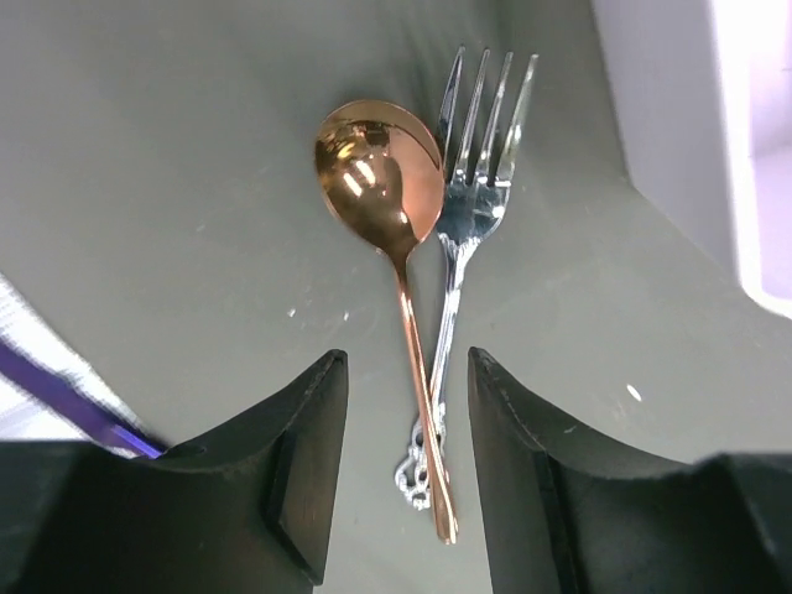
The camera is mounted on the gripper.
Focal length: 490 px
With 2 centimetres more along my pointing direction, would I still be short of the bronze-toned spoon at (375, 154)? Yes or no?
yes

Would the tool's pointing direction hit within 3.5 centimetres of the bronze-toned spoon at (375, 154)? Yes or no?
no

